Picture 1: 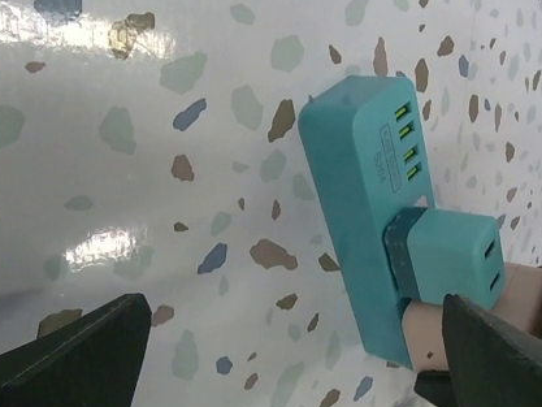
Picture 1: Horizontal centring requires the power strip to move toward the left.
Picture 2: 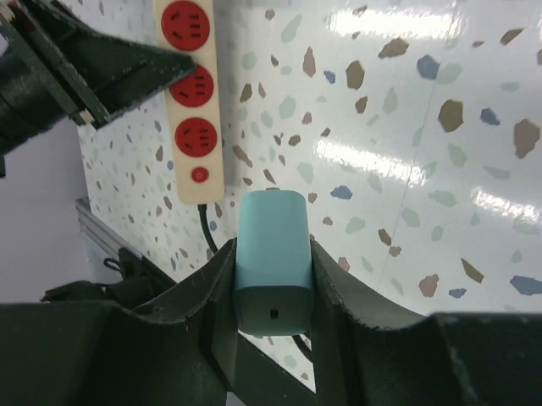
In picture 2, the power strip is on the left.
